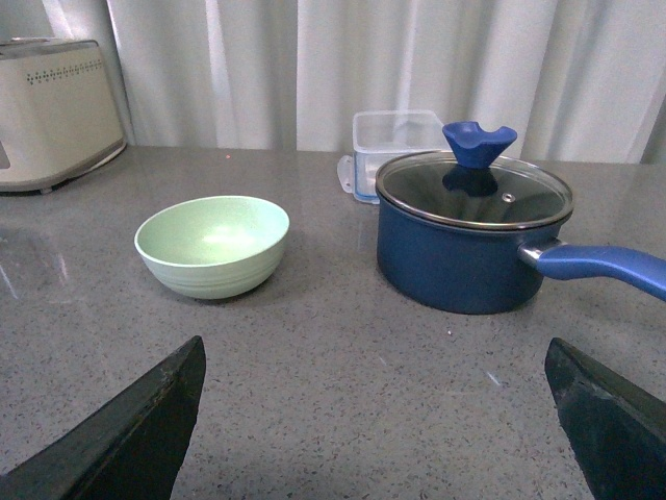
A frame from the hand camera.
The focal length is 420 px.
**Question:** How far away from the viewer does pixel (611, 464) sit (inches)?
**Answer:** About 3.1 in from the camera.

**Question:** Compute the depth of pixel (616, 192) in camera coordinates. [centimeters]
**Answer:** That's 57.2 cm.

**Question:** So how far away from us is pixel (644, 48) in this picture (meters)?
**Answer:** 0.588 m.

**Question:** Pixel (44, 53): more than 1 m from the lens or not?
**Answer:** Nope.

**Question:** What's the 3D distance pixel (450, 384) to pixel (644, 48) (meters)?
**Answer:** They're about 0.615 m apart.

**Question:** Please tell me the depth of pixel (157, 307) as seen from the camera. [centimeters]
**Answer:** Estimated at 34.7 cm.

